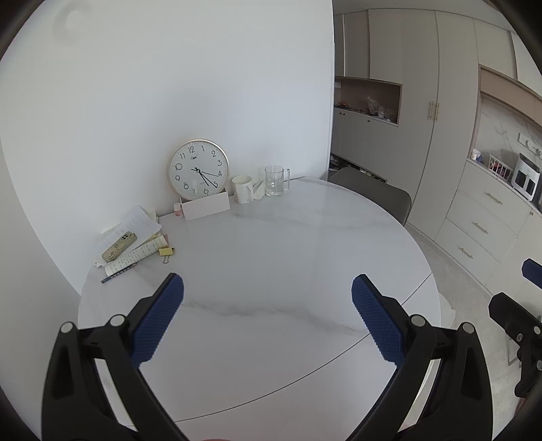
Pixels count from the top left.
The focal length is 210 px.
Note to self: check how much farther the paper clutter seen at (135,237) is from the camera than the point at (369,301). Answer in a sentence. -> Behind the point at (369,301), at a greater camera distance, sits the paper clutter seen at (135,237), by 60.0 centimetres.
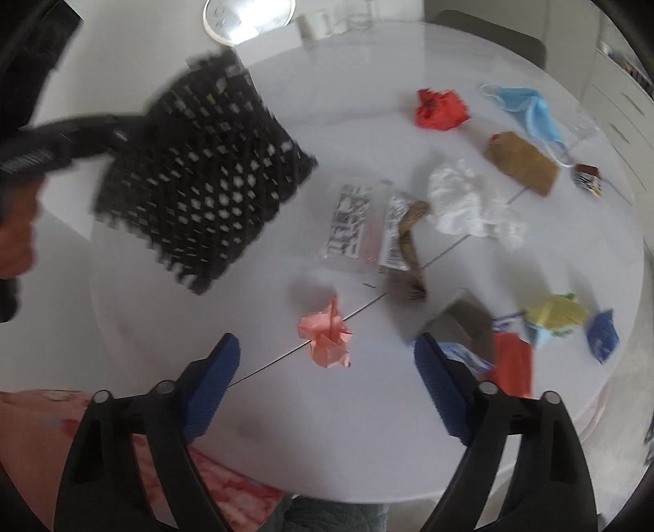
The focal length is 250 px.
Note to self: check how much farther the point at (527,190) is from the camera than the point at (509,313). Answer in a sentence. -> Behind the point at (509,313), at a greater camera distance, sits the point at (527,190), by 3.9 centimetres.
